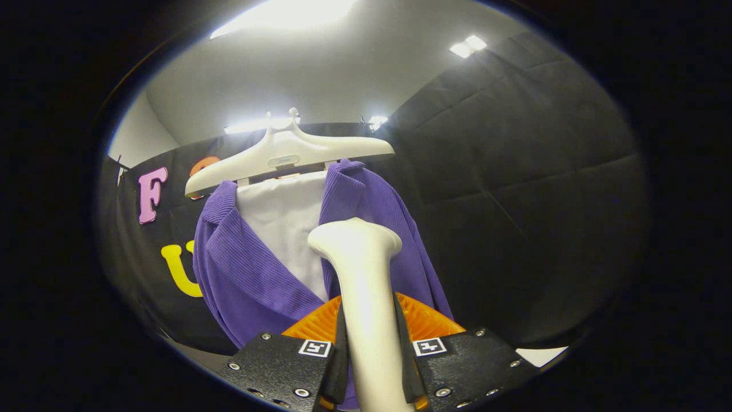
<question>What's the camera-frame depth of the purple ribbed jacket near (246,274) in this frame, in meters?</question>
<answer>0.176</answer>
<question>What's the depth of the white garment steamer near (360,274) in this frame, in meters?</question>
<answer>0.125</answer>
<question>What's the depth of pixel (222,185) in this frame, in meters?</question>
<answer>0.212</answer>
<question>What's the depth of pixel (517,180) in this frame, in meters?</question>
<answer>0.433</answer>
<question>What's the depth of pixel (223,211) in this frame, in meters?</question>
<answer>0.187</answer>
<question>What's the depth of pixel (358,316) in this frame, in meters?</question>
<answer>0.099</answer>
